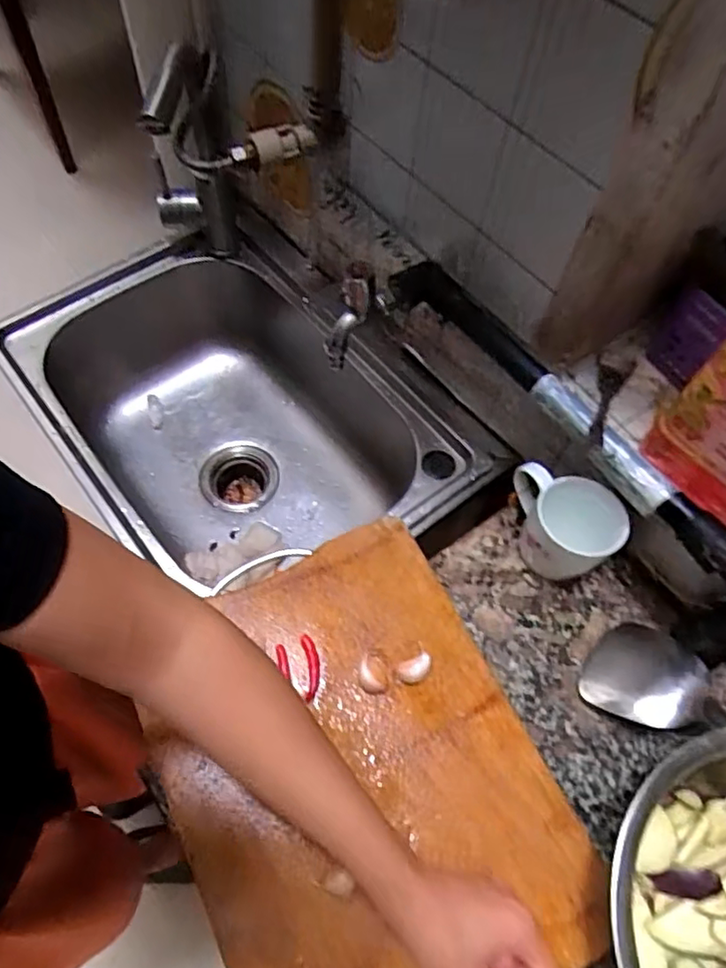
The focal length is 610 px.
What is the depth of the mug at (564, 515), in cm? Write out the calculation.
Edge pixels: (542, 465), (542, 577)
Actual span ≈ 10.7 cm
Span in pixels = 577 − 465 = 112 px
Depth = focal length × actual span ÷ span in pixels = 610 × 10.7 ÷ 112 = 58.3 cm
